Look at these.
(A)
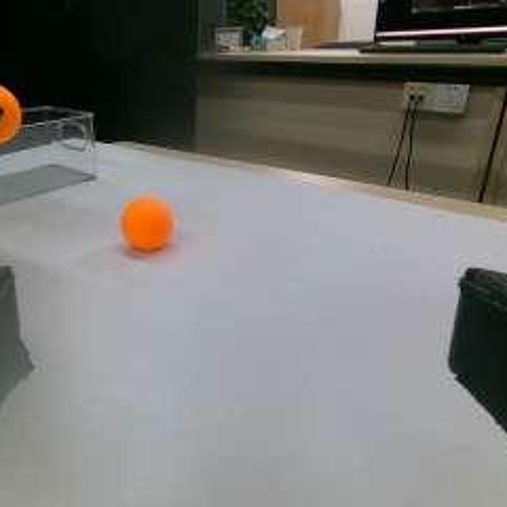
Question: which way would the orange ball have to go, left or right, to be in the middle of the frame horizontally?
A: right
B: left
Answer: A

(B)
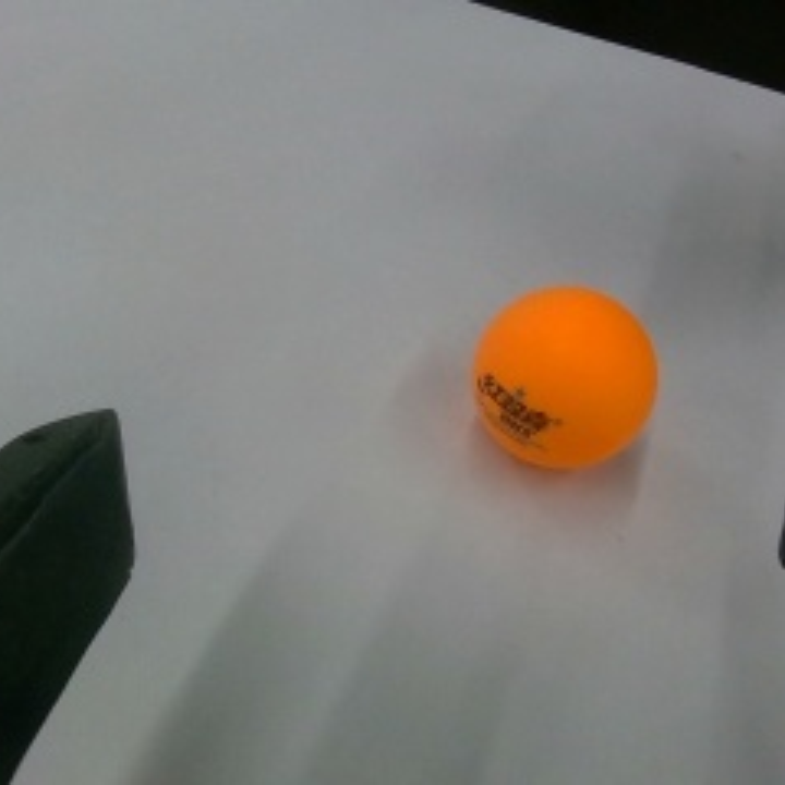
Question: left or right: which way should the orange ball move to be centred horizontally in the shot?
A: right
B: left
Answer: B

